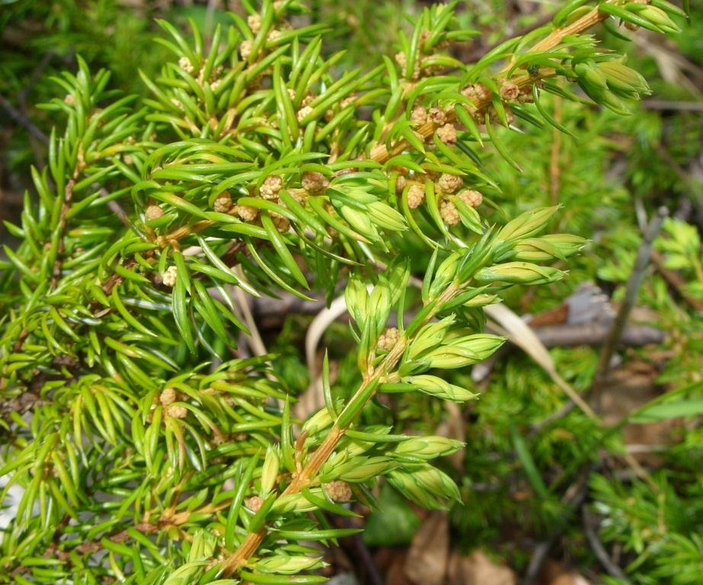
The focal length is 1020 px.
> Is it the case that the pale green bud located at (519, 273) is closer to the camera than the thin stick located at (628, 297)? Yes or no?
Yes.
> Is the spot at (580, 160) less than 420 mm away from where the picture was taken? Yes or no?
Yes.
> Need depth of the spot at (279, 174) from the camera. Measure in millimeters.
It's roughly 143 mm from the lens.
> Please compare the spot at (654, 167) and the spot at (272, 44) and say which is nearer to the camera.
The spot at (272, 44) is closer to the camera.
> Distance between the pale green bud located at (519, 273) and the thin stick located at (628, 297) please
Measure in millimeters.
My estimate is 122 mm.
